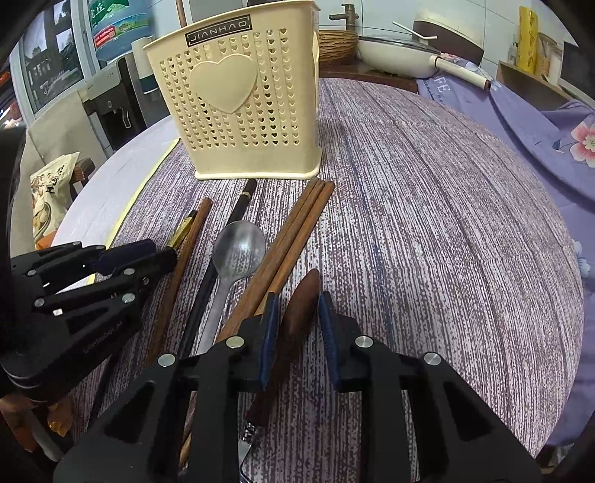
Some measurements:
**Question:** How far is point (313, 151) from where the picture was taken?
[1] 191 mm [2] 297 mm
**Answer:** [1]

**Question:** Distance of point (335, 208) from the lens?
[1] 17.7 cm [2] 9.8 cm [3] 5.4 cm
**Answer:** [1]

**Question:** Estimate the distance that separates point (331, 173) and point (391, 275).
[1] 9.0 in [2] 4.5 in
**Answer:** [2]

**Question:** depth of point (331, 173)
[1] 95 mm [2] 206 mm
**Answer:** [2]

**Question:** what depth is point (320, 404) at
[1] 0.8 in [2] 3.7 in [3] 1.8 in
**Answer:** [2]

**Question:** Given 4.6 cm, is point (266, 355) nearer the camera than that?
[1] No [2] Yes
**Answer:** [1]

